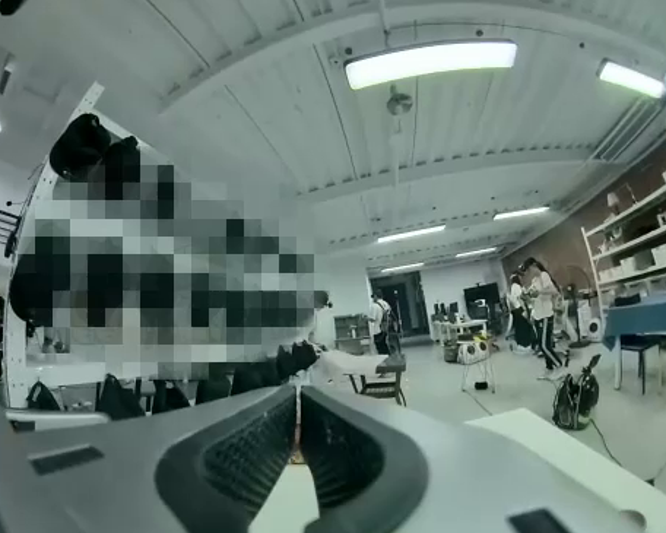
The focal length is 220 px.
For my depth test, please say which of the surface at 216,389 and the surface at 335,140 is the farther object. the surface at 335,140
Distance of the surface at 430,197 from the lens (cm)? 353 cm
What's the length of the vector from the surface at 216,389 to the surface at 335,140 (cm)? 237 cm
